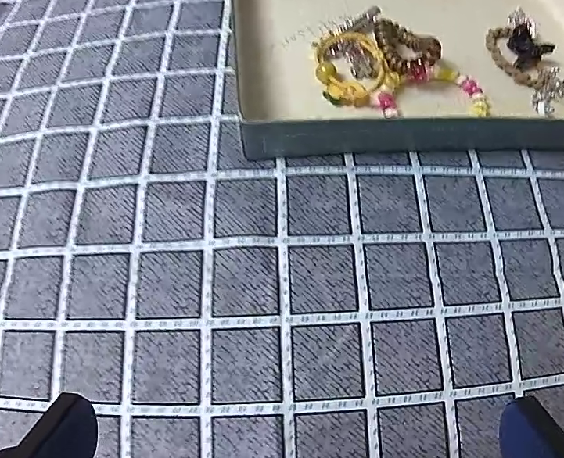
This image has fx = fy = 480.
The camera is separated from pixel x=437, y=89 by 300 millimetres.
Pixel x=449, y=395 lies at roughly 216 millimetres from the camera.
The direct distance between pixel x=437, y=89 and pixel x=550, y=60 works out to 119 millimetres.
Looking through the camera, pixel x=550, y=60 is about 324 millimetres away.
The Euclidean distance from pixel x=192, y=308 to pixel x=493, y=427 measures 163 millimetres.
